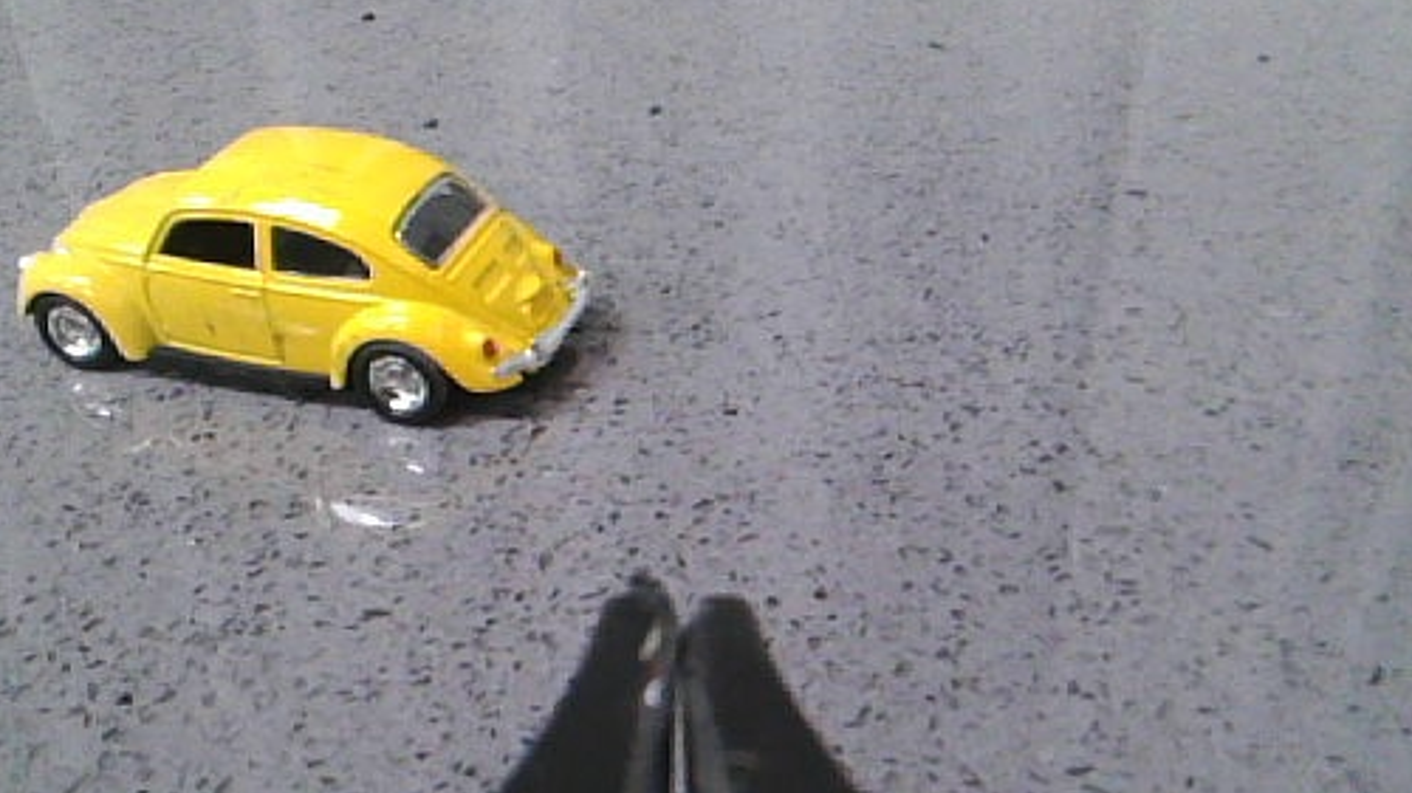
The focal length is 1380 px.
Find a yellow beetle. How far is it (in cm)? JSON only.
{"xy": [326, 252], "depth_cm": 24.6}
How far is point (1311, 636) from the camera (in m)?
0.200
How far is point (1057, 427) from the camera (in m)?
0.245
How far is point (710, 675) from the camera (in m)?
0.097
